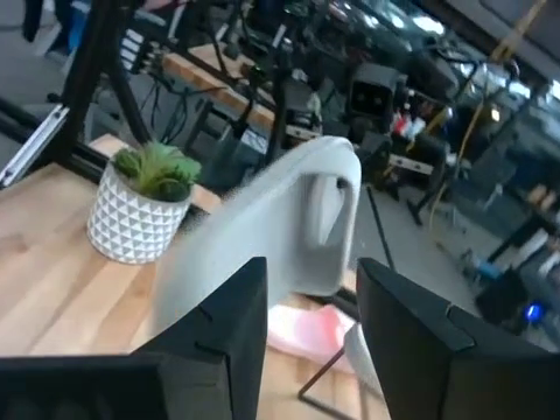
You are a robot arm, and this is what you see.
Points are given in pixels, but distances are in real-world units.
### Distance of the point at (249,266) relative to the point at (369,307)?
about 1.3 inches

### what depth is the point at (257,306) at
about 3.1 inches

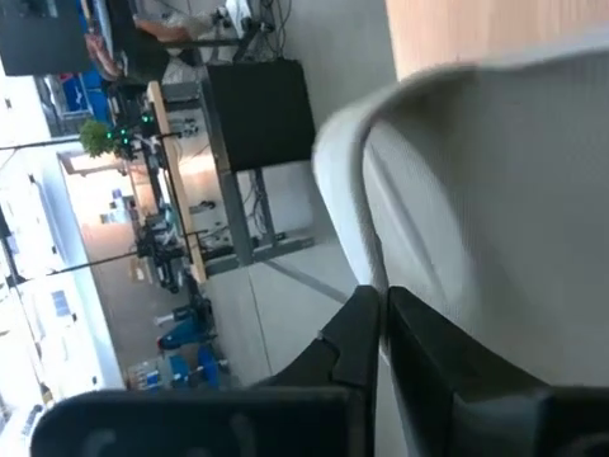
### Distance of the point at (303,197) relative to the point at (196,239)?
about 30.5 inches

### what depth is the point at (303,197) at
about 114.5 inches

